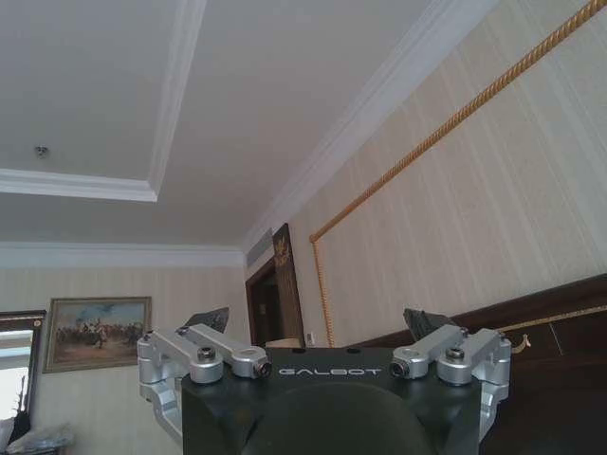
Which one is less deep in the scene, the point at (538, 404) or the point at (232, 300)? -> The point at (538, 404).
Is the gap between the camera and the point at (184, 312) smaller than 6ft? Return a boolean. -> False
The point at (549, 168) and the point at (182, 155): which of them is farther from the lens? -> The point at (182, 155).
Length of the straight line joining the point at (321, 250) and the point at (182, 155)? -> Around 3.7ft.
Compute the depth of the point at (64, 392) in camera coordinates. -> Around 9.7ft.
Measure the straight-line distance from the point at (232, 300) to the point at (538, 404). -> Around 10.1ft.
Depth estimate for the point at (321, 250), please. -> Around 8.5ft.
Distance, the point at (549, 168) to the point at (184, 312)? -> Around 10.7ft.
